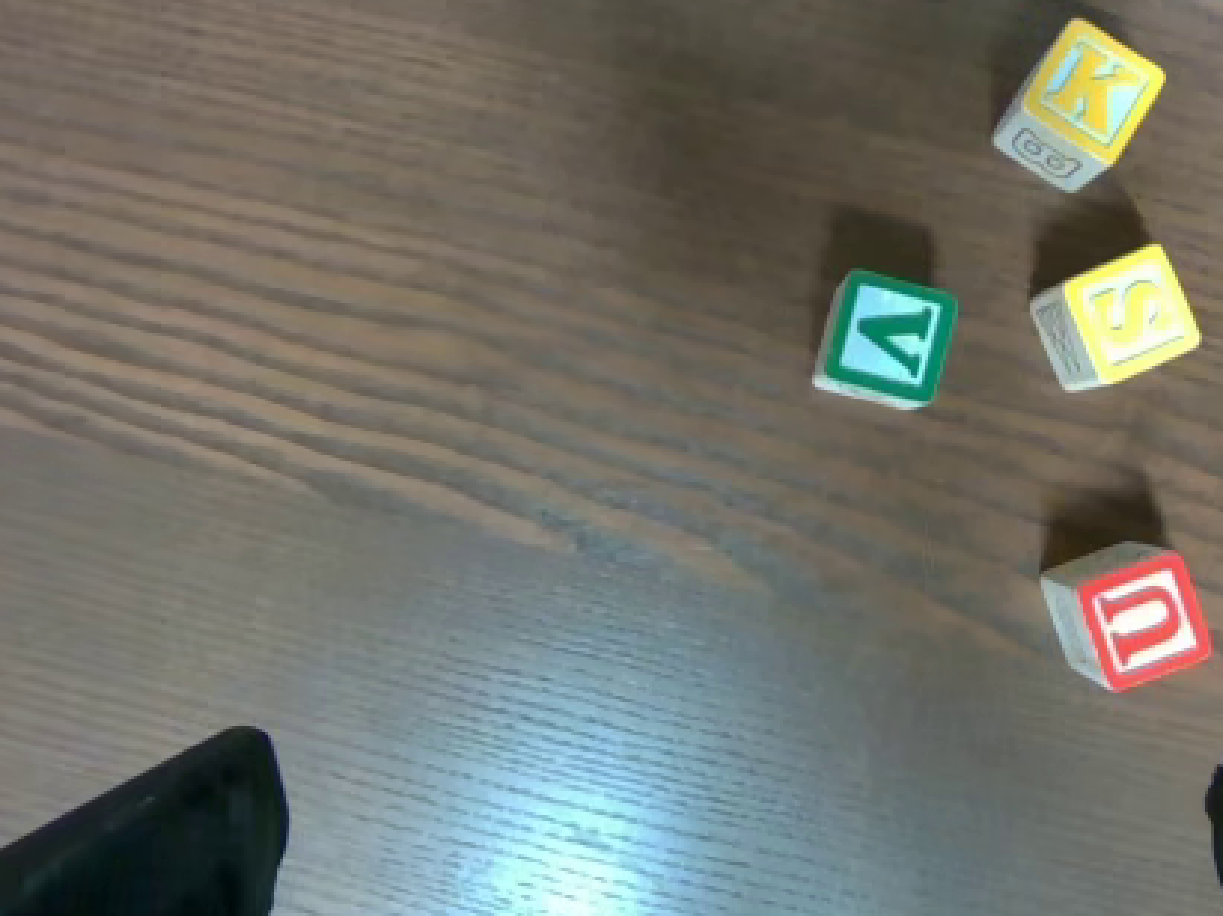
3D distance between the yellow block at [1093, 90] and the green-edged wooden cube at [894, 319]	83 millimetres
